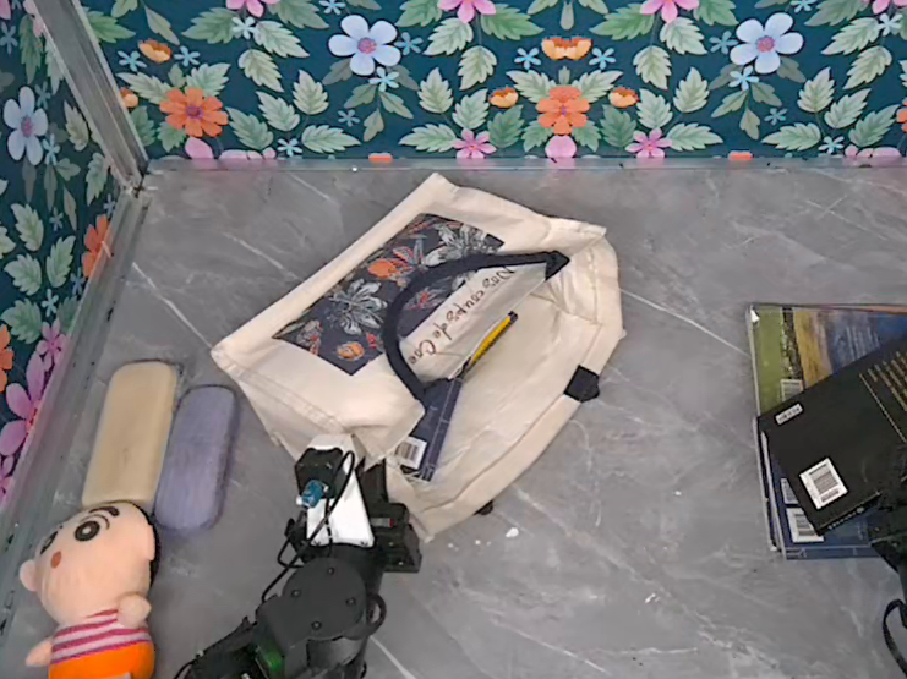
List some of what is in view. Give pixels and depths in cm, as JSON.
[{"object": "beige glasses case", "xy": [126, 454], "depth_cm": 91.3}, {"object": "purple fabric glasses case", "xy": [202, 425], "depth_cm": 94.7}]
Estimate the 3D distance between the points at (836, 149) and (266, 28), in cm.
78.4
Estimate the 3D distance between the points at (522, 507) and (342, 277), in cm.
31.1
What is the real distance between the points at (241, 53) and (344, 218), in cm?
24.3
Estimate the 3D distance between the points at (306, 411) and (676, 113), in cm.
65.0
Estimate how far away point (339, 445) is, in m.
0.690
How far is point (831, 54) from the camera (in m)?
1.130
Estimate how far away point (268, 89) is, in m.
1.164
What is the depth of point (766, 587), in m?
0.873
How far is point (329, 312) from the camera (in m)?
0.916
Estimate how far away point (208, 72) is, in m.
1.144
